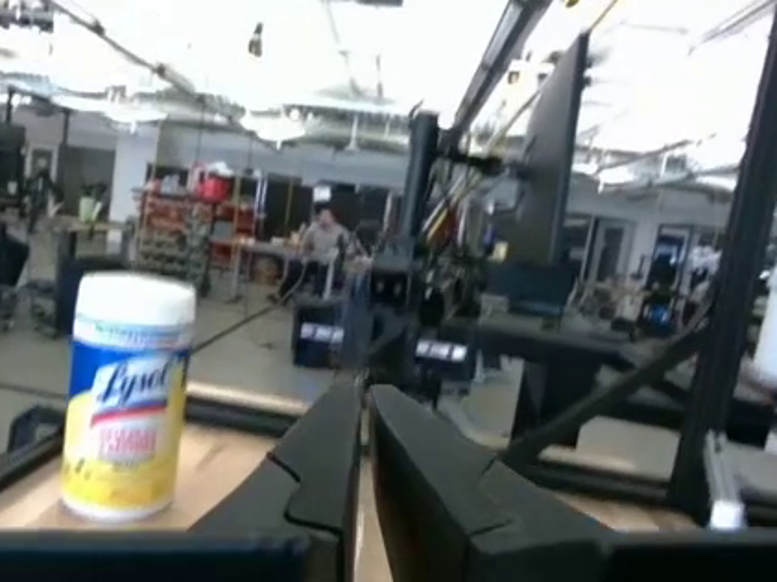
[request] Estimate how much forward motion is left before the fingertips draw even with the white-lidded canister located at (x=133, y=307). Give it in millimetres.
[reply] 389mm
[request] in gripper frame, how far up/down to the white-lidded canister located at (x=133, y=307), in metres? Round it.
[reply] 0.12m down
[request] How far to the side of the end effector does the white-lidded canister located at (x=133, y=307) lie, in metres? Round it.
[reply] 0.16m to the left
